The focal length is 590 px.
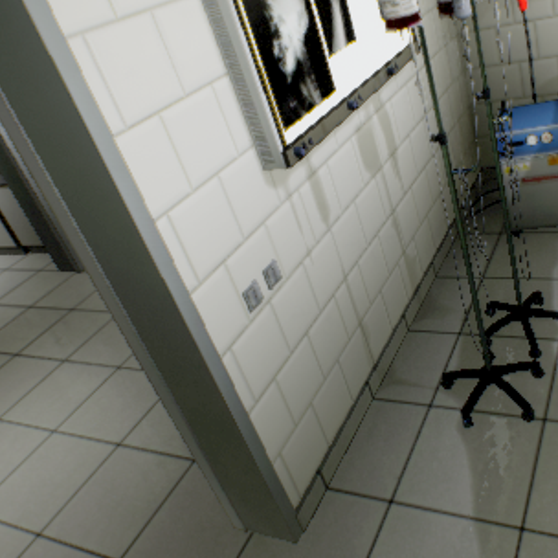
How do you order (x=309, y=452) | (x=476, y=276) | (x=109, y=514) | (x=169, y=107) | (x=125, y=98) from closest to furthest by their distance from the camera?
(x=125, y=98) → (x=169, y=107) → (x=309, y=452) → (x=109, y=514) → (x=476, y=276)

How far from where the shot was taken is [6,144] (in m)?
4.70

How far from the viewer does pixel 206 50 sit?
183 centimetres

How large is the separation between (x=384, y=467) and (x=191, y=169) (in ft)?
4.72

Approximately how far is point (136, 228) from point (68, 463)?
1.97 m

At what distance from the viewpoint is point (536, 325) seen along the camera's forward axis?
9.09 feet

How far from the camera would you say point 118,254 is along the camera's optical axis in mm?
1744

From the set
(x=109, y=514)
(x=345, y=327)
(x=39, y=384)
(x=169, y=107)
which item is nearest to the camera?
(x=169, y=107)

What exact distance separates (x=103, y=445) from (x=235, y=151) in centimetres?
191

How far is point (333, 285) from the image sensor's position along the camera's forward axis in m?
2.48

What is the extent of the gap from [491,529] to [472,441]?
400 millimetres

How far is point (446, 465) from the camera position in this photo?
2307 millimetres

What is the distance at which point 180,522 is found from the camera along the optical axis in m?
2.59

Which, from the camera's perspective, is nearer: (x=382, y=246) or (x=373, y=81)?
(x=373, y=81)

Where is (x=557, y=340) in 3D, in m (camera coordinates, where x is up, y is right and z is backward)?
(-0.29, 1.33, -2.64)

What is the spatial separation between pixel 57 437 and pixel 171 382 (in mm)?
1660

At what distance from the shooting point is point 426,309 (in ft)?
10.5

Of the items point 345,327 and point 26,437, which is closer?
point 345,327

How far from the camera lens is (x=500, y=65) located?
3.73 metres

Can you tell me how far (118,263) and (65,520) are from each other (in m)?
1.62

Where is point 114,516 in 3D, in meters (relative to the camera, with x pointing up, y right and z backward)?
(-1.02, -0.68, -2.75)

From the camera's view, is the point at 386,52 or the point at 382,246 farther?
the point at 382,246

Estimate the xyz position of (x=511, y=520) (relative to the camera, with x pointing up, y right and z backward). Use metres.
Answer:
(-0.85, 0.83, -2.02)
